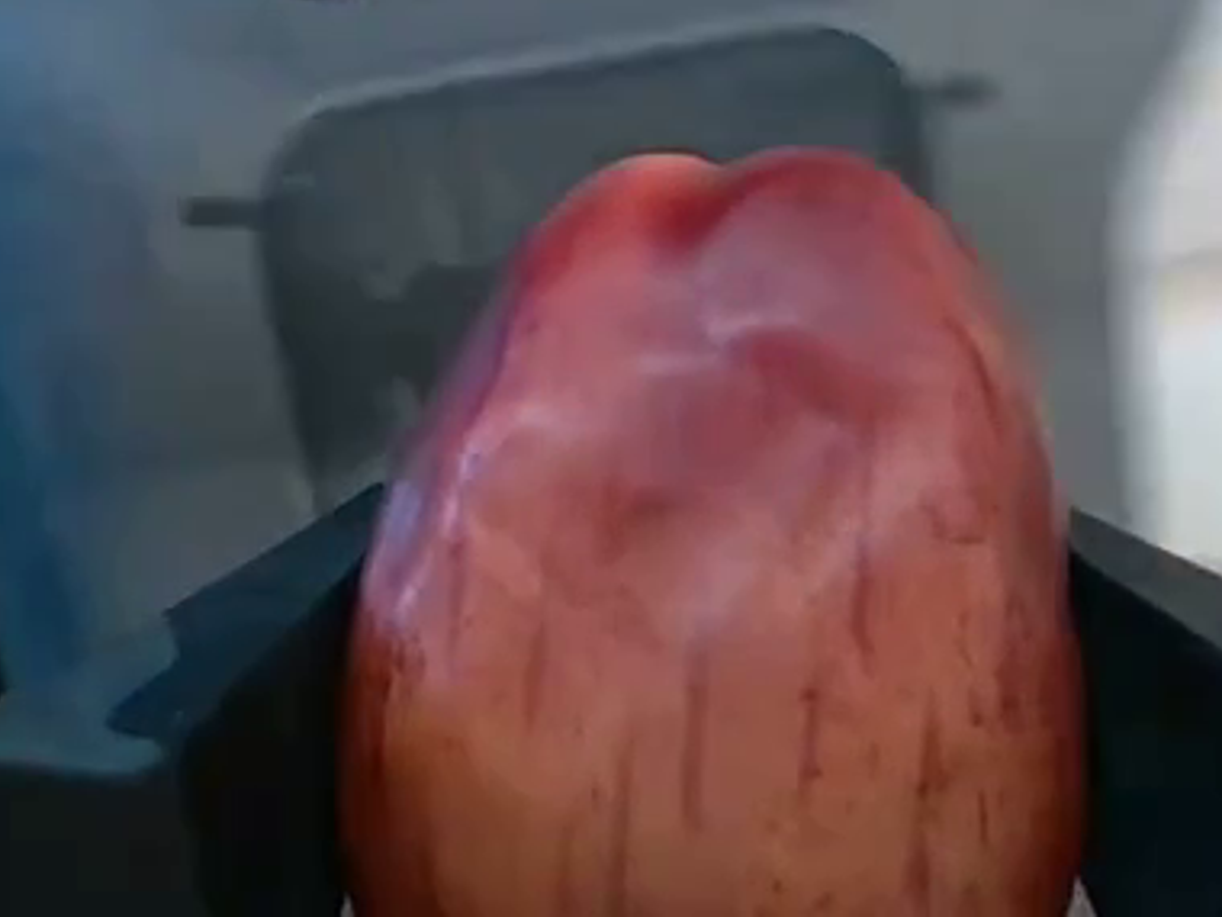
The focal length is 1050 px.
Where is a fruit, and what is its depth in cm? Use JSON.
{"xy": [715, 690], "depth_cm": 7.0}
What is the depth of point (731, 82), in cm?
17.9
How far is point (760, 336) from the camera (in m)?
0.08
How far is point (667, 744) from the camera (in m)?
0.07
